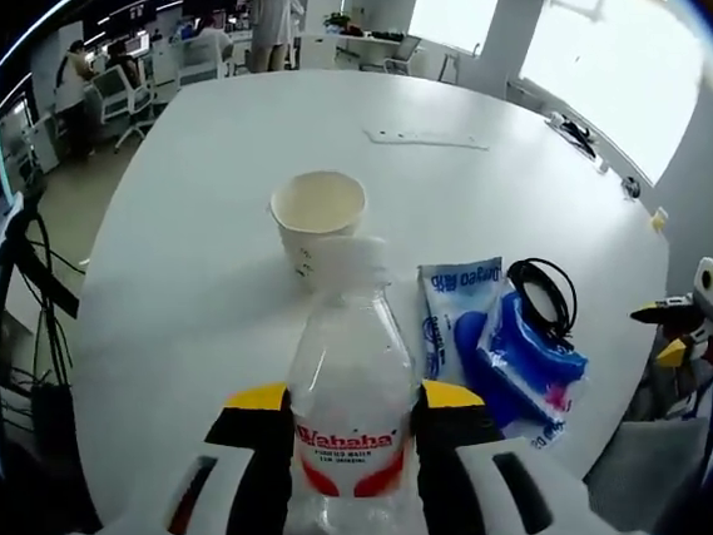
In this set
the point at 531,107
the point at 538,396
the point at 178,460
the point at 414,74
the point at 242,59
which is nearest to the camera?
the point at 178,460

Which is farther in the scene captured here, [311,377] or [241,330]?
[241,330]

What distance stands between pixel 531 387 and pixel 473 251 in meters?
0.17

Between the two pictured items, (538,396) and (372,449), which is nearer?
(372,449)

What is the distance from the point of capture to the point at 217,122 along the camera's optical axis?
1.366ft

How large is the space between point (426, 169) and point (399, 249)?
0.606 ft

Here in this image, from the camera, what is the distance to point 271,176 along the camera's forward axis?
1.058 ft

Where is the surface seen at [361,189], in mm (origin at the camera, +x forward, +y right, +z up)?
(196, 4, 59)

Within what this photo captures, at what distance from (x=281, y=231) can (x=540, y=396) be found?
0.25 metres

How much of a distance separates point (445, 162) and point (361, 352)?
421mm

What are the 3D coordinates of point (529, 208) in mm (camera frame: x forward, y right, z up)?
(380, 300, 102)

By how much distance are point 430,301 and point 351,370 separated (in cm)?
15.5

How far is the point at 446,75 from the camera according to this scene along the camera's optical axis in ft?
8.08

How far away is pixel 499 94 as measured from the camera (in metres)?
1.32

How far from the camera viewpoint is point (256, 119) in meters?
0.43

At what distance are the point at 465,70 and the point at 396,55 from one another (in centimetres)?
169.1

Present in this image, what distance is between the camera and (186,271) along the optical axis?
8.76 inches

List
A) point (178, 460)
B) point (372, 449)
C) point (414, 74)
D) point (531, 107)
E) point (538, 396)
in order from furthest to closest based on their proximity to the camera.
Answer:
point (414, 74)
point (531, 107)
point (538, 396)
point (178, 460)
point (372, 449)

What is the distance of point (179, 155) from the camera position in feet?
1.11

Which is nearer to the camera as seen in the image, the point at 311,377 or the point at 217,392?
the point at 311,377

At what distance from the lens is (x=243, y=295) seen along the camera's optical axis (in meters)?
0.22

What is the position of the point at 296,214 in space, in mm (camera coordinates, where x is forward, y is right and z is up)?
(206, -48, 42)

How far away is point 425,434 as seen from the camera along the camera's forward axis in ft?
0.24
